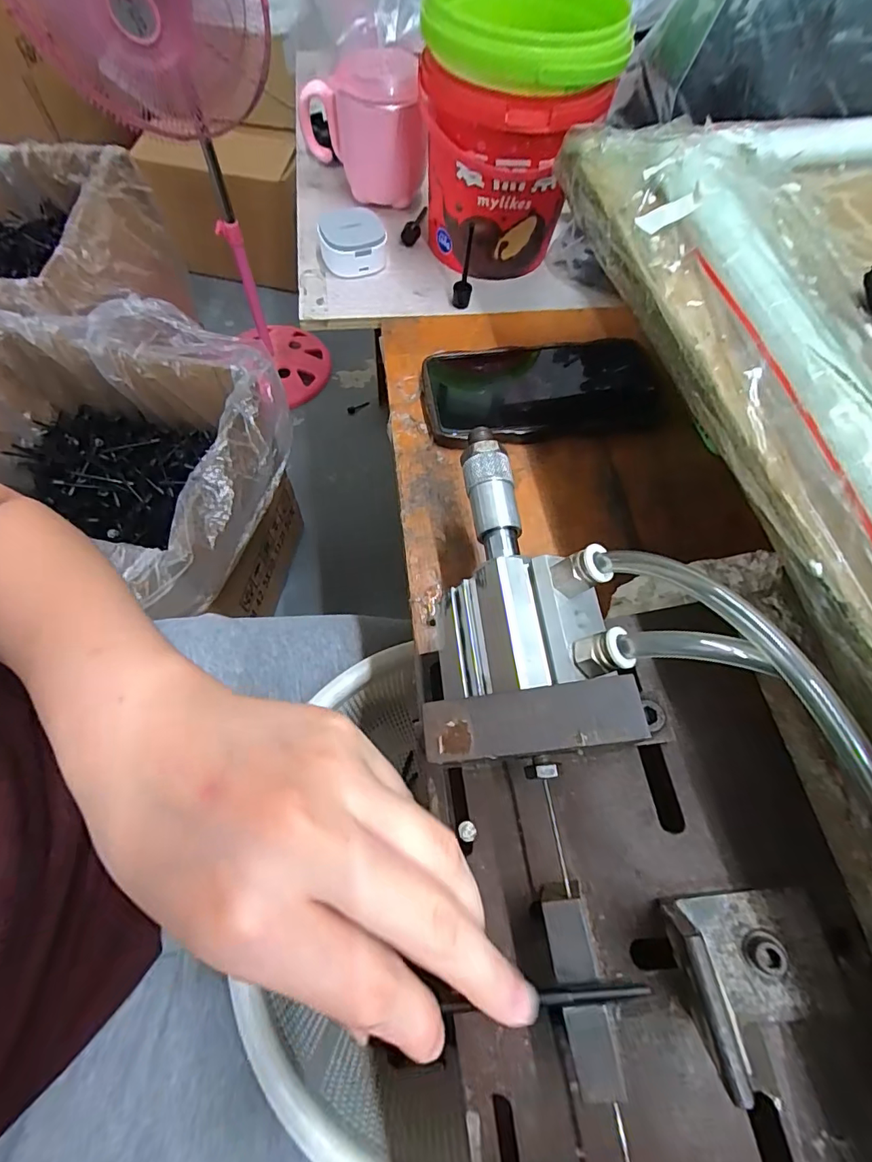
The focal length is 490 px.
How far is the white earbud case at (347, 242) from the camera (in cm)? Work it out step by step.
Endpoints: (353, 206), (352, 279)
Real size: about 6.1 cm
Size in pixels = sqrt((353 - 352)^2 + (279 - 206)^2) = 73 px
Depth = focal length * real size / size in pixels = 490 * 6.1 / 73 = 40.9 cm
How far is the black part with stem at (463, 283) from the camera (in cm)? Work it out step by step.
Endpoints: (472, 223), (459, 310)
Real size: about 6.8 cm
Size in pixels = sqrt((472 - 459)^2 + (310 - 223)^2) = 88 px
Depth = focal length * real size / size in pixels = 490 * 6.8 / 88 = 37.9 cm
